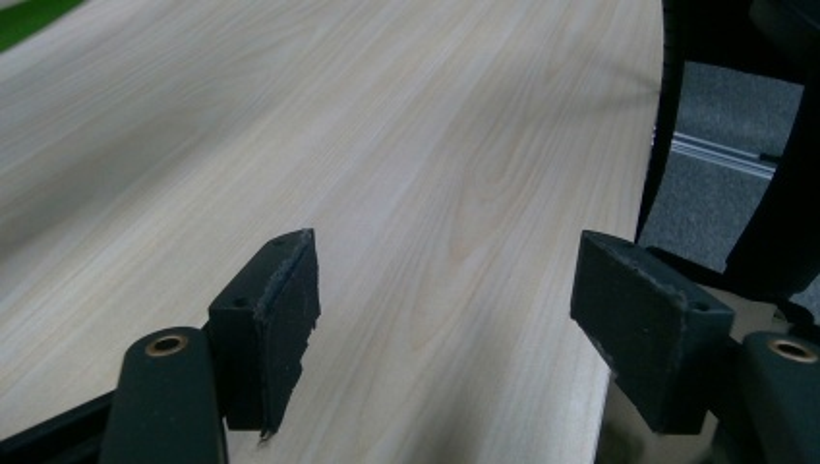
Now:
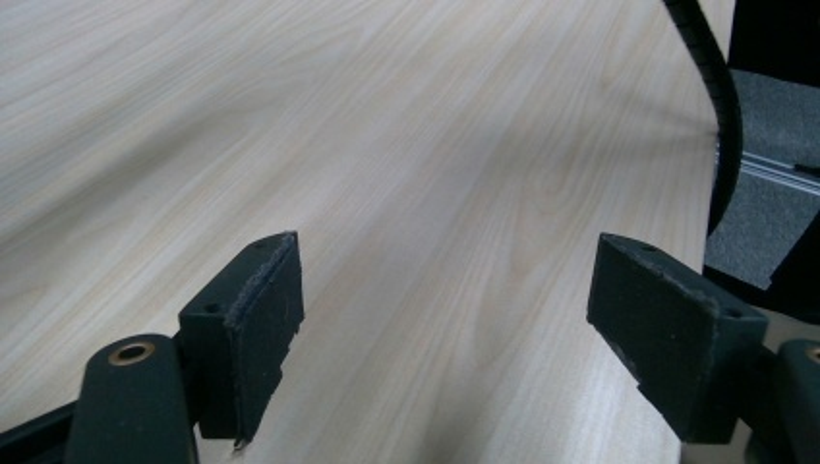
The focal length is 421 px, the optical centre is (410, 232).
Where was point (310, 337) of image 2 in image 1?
hidden
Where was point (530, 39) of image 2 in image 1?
[480, 34]
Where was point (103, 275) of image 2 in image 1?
[44, 274]
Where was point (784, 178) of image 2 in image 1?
[751, 167]
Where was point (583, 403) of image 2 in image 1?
[512, 378]
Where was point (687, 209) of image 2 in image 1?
[622, 192]
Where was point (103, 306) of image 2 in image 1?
[43, 304]
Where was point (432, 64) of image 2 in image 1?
[382, 60]
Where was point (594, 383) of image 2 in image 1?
[524, 359]
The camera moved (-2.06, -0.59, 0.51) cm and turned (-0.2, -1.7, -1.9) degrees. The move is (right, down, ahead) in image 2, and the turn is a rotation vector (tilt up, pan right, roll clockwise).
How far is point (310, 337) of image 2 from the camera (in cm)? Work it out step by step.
Match in image 1: hidden, so can't triangulate
Estimated depth ≈ 16.0 cm
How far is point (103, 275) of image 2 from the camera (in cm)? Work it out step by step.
Match in image 1: (44, 274)
Lens distortion: small
Corrected for the turn = (44, 274) rotated by (0.2, 1.7, 1.9) degrees = (64, 260)
Shift in x = 64 - 103 = -39 px
Pixels from centre = 64 - 410 = -346 px
Depth = (focal length · move right - pixels from centre · move ahead) / shift = (421 · (-2.06) - (-346) · 0.51) / (-39) = (-867.26 - (-176.46)) / (-39) = -690.8 / (-39) = 17.7 cm
